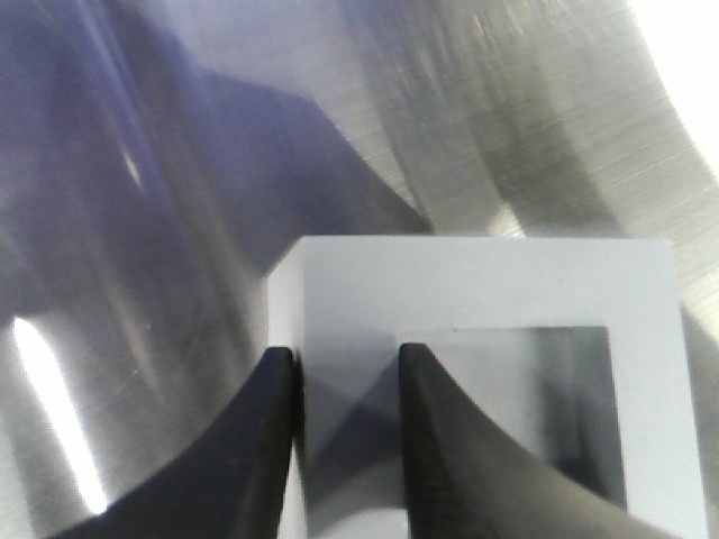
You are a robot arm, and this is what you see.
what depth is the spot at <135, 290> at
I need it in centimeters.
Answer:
19 centimeters
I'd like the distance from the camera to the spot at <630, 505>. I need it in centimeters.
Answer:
12 centimeters
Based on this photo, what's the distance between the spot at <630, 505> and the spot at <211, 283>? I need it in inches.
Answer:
5 inches
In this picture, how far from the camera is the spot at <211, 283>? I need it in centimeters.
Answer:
20 centimeters
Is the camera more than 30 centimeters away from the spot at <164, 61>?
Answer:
no
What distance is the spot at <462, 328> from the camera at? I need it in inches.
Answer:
5 inches
